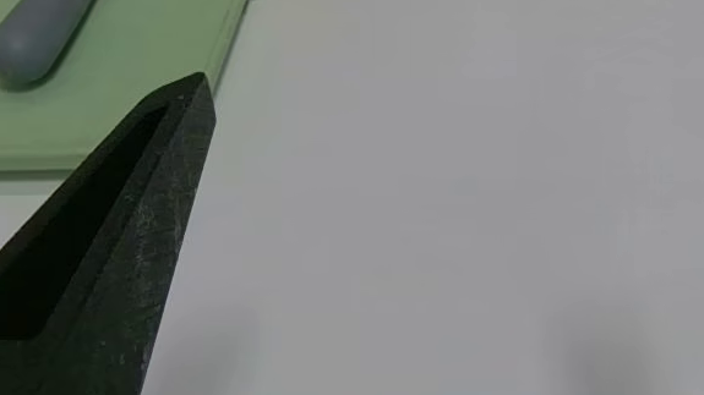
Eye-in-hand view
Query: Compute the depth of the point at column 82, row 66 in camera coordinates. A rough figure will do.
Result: 31 cm
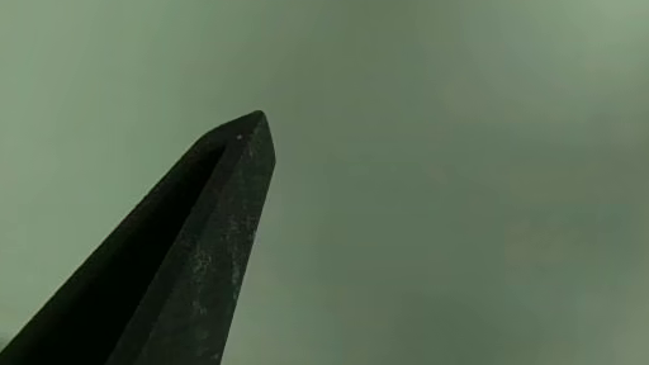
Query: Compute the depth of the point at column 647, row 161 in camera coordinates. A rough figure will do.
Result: 21 cm
